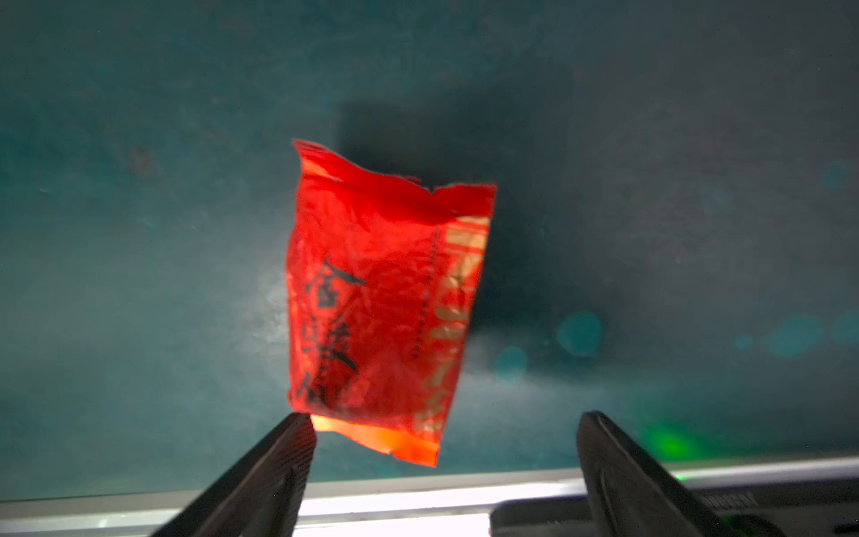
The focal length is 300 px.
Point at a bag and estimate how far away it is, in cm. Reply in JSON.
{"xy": [386, 241], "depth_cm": 8.0}
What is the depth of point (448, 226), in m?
0.079
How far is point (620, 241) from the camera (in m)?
0.105
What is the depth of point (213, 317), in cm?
12.2
